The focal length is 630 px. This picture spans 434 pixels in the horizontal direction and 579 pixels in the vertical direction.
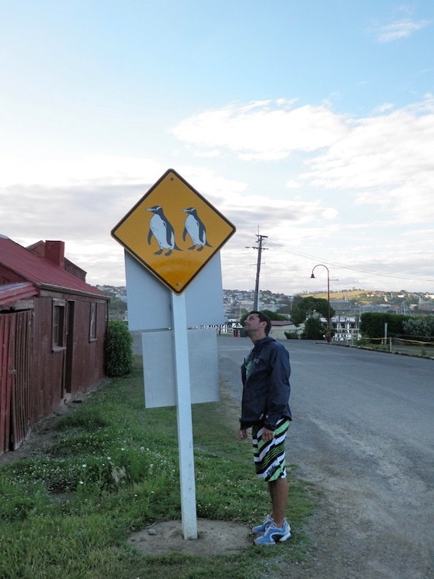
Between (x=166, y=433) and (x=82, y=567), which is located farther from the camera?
(x=166, y=433)

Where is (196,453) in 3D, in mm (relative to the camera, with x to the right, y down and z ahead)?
(-253, 2069, 7938)

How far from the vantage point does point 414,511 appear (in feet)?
19.3

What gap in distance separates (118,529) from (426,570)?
2272 millimetres

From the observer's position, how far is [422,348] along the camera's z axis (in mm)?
34188

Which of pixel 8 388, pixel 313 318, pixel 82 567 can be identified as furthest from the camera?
pixel 313 318

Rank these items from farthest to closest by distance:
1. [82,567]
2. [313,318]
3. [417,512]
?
[313,318] > [417,512] > [82,567]

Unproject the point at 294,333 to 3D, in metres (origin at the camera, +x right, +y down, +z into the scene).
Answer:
(9.57, 5.45, 77.25)

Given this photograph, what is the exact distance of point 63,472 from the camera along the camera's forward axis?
262 inches

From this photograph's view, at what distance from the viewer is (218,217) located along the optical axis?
5062 millimetres

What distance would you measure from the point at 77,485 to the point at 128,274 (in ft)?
8.04

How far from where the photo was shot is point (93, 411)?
10.5 meters

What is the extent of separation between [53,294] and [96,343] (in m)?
5.62

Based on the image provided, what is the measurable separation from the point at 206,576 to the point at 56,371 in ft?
29.7

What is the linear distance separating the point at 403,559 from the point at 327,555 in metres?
0.57

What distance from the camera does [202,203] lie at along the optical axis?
5.09 m

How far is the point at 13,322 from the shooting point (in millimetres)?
9062

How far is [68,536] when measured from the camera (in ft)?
14.9

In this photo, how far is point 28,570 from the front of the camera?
13.2 ft

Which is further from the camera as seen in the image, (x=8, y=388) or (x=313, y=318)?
(x=313, y=318)

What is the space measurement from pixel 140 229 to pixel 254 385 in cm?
150

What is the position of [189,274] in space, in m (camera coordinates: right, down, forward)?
(-0.22, -0.12, 4.98)

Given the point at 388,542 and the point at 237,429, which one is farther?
the point at 237,429
